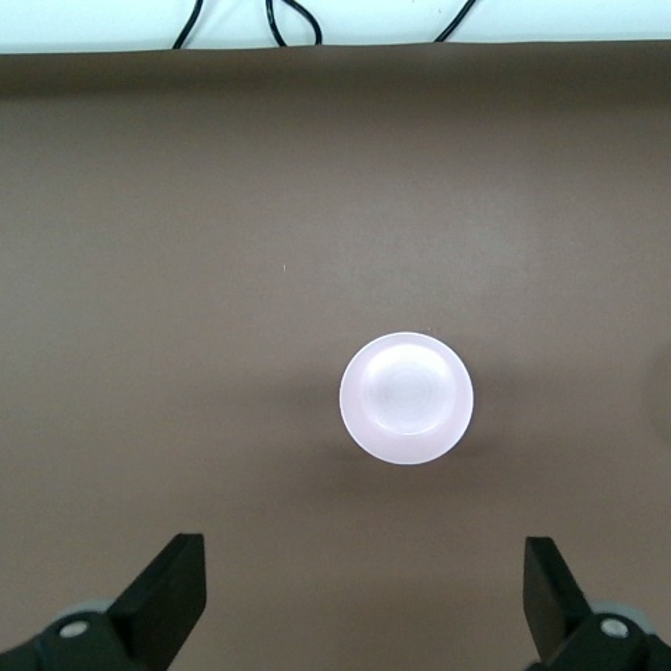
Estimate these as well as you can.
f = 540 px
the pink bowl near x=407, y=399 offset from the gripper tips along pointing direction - 36.1cm
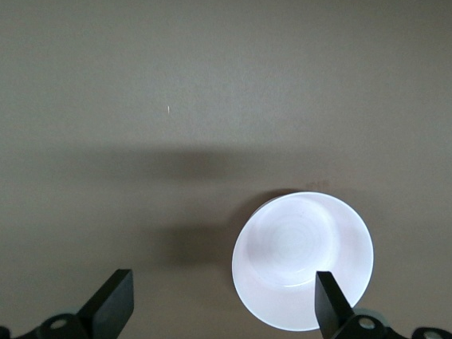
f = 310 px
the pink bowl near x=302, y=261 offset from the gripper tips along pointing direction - 13.1cm
